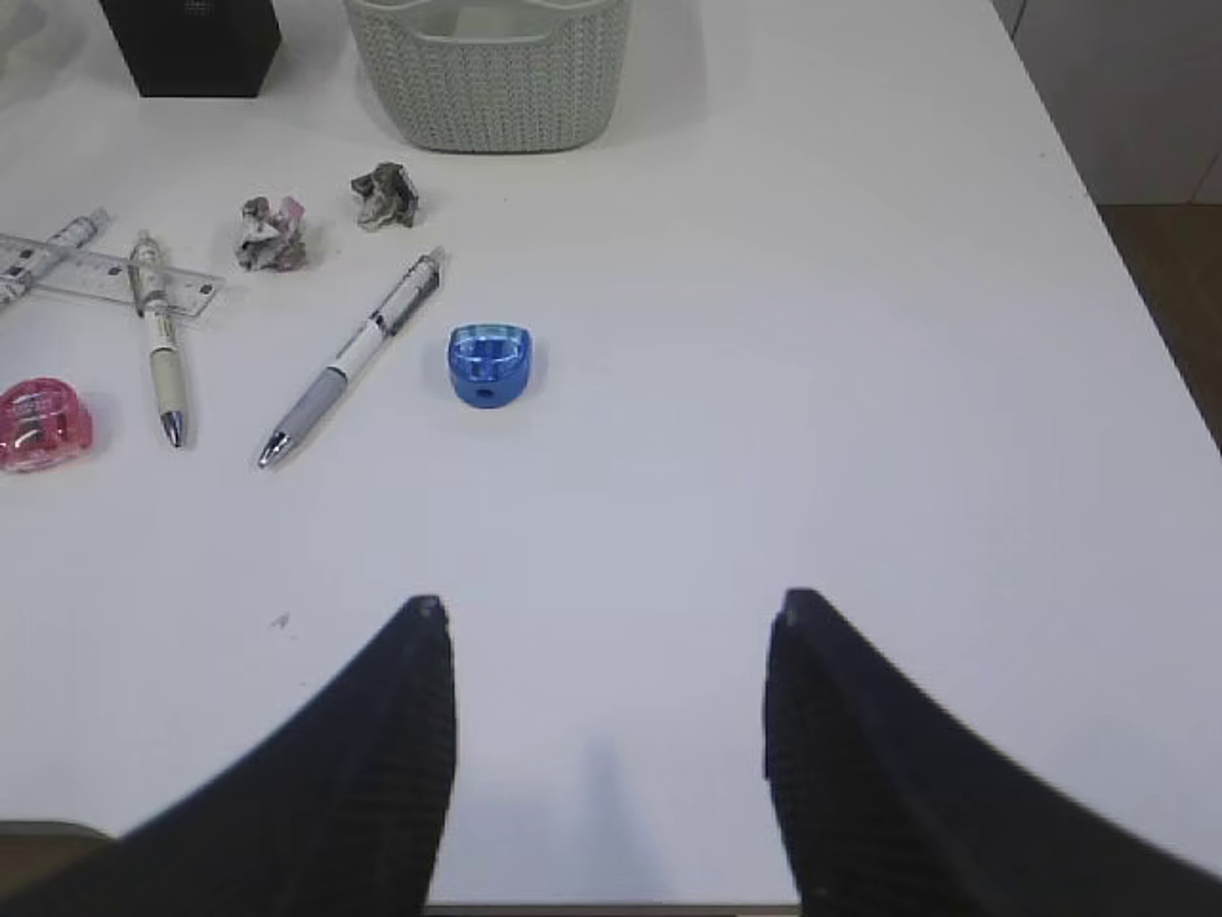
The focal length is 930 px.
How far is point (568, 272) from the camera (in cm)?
48.1
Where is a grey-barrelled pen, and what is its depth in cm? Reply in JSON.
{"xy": [422, 277], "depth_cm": 46.7}
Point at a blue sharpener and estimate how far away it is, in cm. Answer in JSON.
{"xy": [489, 354], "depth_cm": 42.5}
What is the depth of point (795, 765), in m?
0.106
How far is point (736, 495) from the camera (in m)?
0.395
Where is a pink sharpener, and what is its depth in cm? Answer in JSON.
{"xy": [44, 419], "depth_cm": 40.2}
